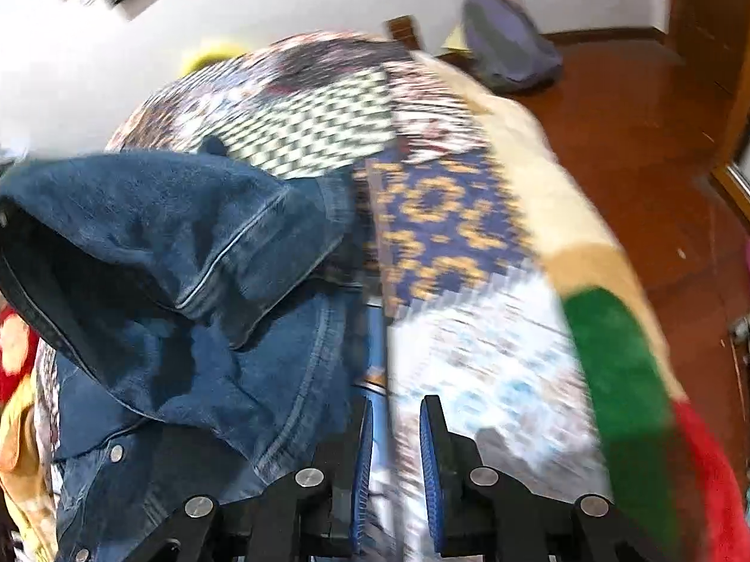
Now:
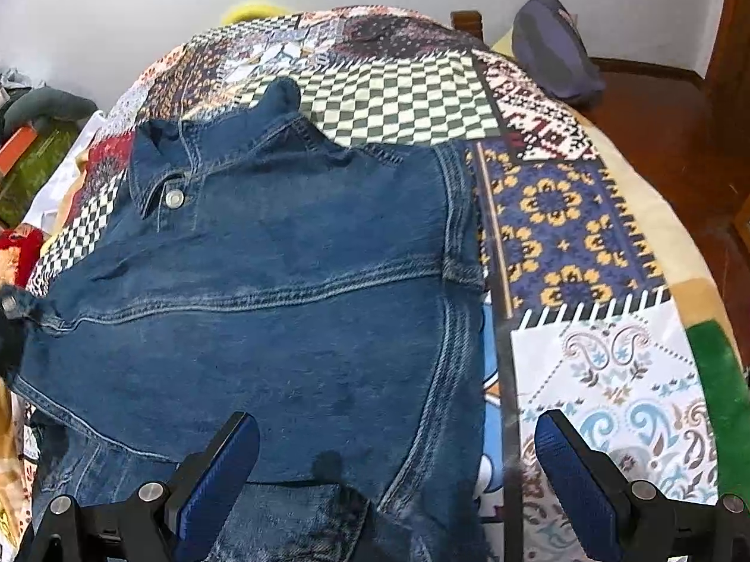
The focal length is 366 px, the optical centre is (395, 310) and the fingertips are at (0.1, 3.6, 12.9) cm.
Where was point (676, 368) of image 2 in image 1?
[548, 341]
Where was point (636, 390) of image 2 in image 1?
[506, 367]
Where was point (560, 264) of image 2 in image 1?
[436, 257]
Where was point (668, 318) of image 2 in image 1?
[542, 292]
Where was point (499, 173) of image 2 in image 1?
[387, 183]
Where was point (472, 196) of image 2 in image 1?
[357, 211]
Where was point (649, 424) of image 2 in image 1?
[519, 400]
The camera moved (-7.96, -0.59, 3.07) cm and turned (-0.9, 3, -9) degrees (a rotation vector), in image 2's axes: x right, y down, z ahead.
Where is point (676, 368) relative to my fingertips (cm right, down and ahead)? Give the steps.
Same point in image 1: (548, 341)
Lens distortion: too large to triangulate
Estimated depth: about 14.6 cm
Right of the camera: about 14.5 cm
Down from the camera: about 3.0 cm
Offset = (right, down, depth) - fingertips = (14.5, 3.0, 14.6) - (0.1, 3.6, 12.9) = (14.4, -0.6, 1.7) cm
Between the fingers? no
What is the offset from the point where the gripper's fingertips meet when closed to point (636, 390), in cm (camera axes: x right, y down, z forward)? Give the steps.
Same point in image 1: (506, 367)
Lens distortion: too large to triangulate
Estimated depth: about 15.4 cm
Right of the camera: about 12.3 cm
Down from the camera: about 4.0 cm
Offset = (right, down, depth) - fingertips = (12.3, 4.0, 15.4) - (0.1, 3.6, 12.9) = (12.2, 0.4, 2.5) cm
Between the fingers? no
